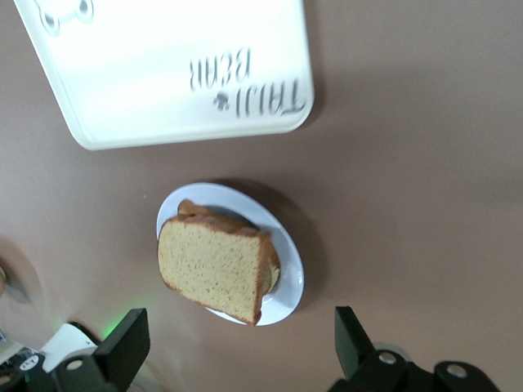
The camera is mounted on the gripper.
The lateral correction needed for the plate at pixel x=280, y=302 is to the right.
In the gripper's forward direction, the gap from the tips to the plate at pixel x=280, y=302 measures 233 mm.
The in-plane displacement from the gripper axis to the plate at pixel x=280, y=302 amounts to 35 mm to the right and 104 mm down.
